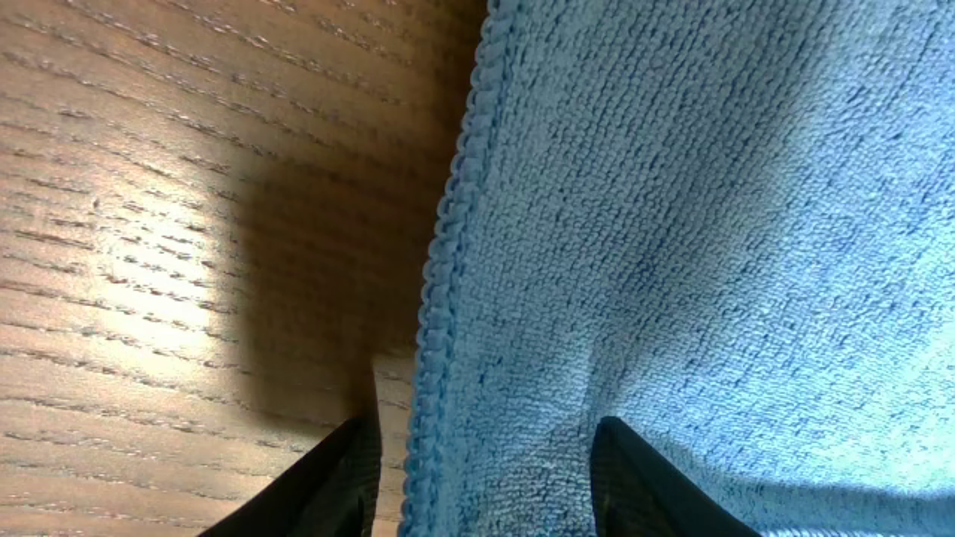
The side offset from the fingertips to the cloth at (691, 267) works out to 4.1 centimeters right.
For the arm to point straight at the cloth at (691, 267), its up/down shift in the gripper's own frame is 3.2 centimeters up.
The cloth at (691, 267) appears at a camera distance of 9.3 centimeters.
